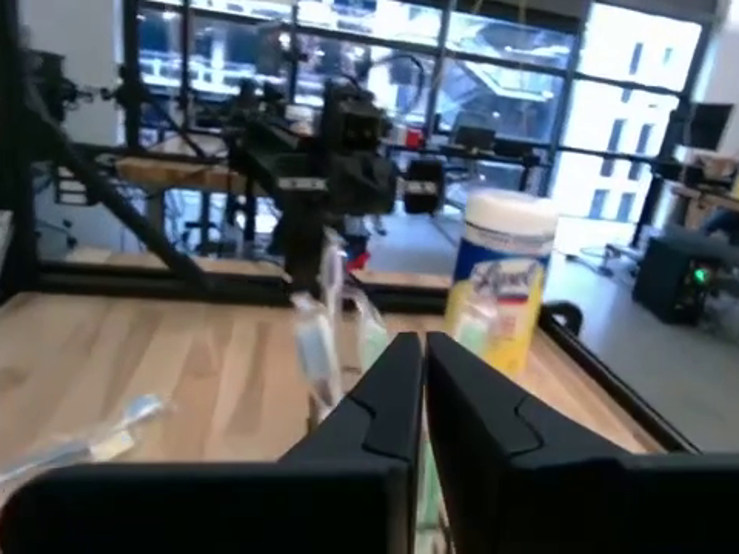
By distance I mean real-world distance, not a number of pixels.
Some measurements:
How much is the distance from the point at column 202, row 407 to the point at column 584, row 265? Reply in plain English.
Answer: The estimated distance from the point at column 584, row 265 to the point at column 202, row 407 is 4.00m.
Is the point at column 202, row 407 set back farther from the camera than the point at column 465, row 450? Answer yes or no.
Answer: yes
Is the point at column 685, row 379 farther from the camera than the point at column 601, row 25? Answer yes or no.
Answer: no
